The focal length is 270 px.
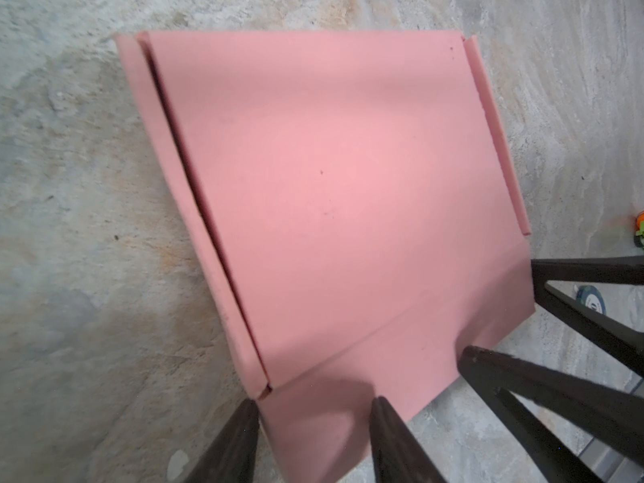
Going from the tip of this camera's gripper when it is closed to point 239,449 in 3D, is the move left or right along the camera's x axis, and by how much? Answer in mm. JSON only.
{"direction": "left", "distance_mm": 18}

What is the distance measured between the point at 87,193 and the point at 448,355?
0.157 meters

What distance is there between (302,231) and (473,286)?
0.285ft

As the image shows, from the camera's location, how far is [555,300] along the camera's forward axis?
14.6 cm

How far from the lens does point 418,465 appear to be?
6.1cm

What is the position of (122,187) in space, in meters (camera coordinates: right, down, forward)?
(-0.080, -0.020, 0.106)

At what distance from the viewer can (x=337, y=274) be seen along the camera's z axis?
0.093 meters

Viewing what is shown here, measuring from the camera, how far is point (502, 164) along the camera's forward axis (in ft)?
0.474

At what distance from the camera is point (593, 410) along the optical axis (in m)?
0.078

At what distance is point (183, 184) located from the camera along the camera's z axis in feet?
0.253

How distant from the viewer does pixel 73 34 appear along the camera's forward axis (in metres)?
0.109

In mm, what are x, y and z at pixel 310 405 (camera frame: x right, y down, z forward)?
(-4, 50, 84)

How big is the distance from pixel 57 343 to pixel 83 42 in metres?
0.110

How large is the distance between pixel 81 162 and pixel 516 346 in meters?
0.264

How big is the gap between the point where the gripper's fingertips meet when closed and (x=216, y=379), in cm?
4.3

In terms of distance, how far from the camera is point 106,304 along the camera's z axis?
0.097m

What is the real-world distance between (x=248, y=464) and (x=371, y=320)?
5.7 centimetres

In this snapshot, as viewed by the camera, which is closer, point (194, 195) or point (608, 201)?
point (194, 195)

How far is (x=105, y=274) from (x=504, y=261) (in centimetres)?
17.7

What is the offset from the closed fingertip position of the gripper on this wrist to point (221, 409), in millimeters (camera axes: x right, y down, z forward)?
(-38, 8, 15)

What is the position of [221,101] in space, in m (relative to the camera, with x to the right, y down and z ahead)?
(-0.031, -0.040, 0.084)

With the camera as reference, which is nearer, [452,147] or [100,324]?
[100,324]

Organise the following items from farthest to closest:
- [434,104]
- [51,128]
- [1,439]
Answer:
[434,104] → [51,128] → [1,439]

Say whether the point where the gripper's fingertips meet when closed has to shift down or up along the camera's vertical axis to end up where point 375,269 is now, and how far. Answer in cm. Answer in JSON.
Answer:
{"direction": "up", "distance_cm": 4.6}

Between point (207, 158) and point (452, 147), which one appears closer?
point (207, 158)

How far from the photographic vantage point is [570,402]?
8.3cm

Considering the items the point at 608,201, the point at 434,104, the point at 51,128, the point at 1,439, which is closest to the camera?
the point at 1,439
